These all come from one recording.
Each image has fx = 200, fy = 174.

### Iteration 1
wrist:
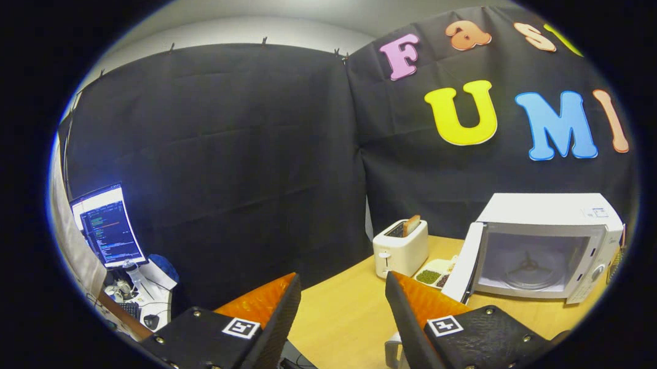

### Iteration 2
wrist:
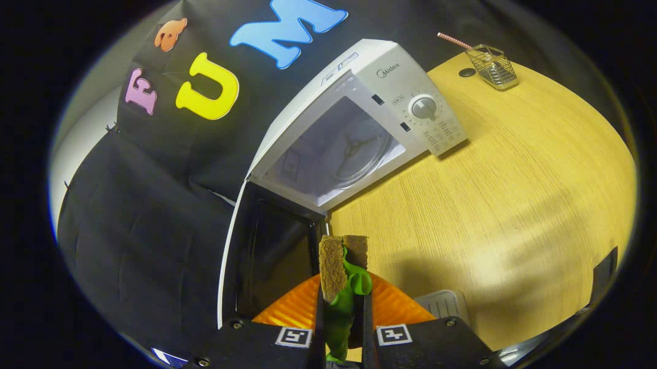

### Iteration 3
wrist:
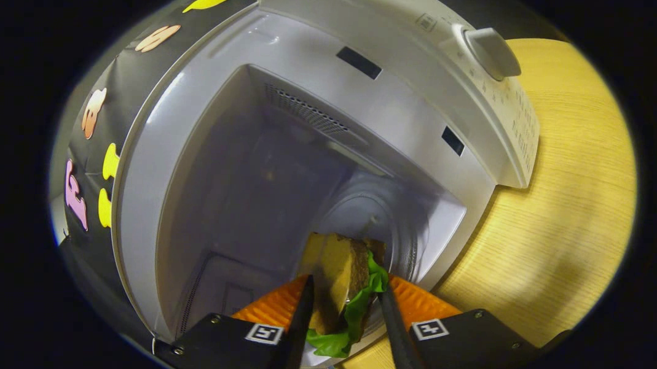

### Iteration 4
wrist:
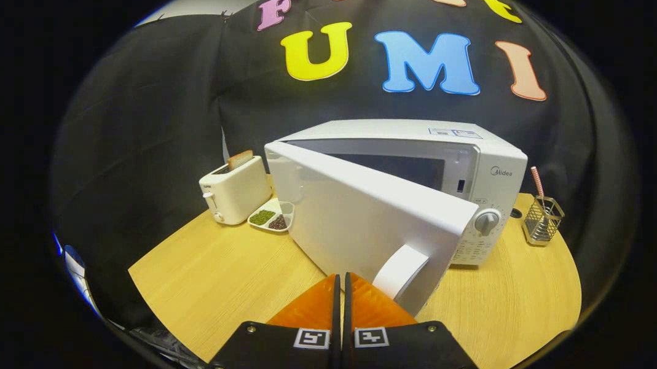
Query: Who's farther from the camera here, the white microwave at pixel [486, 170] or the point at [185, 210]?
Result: The point at [185, 210].
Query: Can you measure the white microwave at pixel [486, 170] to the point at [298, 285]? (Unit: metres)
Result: 0.360 metres.
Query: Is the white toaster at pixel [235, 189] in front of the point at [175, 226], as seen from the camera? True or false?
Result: True.
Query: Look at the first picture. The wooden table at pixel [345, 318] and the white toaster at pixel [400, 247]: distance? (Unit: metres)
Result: 0.270 metres.
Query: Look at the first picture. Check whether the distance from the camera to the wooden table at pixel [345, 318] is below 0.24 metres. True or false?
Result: False.
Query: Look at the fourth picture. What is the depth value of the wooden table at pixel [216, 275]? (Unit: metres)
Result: 0.351 metres.
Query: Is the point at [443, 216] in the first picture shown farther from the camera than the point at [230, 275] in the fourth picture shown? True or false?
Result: True.
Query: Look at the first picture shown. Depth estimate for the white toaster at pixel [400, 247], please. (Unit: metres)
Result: 0.502 metres.
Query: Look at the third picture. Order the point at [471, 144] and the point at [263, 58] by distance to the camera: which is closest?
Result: The point at [263, 58].
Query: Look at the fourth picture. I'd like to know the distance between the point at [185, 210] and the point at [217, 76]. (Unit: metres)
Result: 0.848 metres.
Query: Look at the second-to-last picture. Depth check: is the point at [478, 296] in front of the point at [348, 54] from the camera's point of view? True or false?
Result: False.
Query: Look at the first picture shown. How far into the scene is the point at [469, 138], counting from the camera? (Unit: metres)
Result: 0.674 metres.
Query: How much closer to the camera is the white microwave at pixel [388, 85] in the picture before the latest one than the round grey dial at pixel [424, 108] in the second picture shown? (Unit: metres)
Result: 0.162 metres.
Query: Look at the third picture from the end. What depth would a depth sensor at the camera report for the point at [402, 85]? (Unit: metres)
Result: 0.231 metres.
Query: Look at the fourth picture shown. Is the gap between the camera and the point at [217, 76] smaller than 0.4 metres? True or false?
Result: False.
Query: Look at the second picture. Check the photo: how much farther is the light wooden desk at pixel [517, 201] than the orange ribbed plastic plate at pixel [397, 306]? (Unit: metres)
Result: 0.106 metres.
